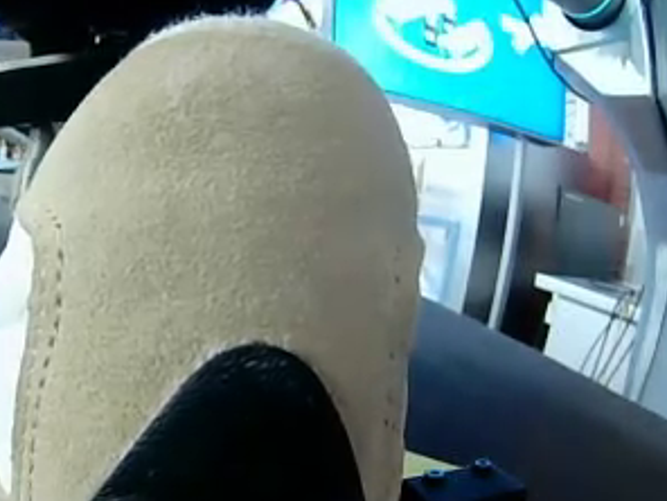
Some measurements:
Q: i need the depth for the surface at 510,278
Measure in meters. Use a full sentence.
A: Measured from the camera, the surface at 510,278 is 2.010 meters away.
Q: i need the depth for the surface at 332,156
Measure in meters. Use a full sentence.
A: Measured from the camera, the surface at 332,156 is 0.068 meters away.
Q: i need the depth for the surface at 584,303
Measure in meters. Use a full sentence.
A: Measured from the camera, the surface at 584,303 is 1.078 meters away.
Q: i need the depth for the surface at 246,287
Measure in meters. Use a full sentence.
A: Measured from the camera, the surface at 246,287 is 0.060 meters away.
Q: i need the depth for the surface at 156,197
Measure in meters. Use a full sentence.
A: Measured from the camera, the surface at 156,197 is 0.058 meters away.
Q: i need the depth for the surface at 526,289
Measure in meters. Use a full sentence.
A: Measured from the camera, the surface at 526,289 is 2.045 meters away.
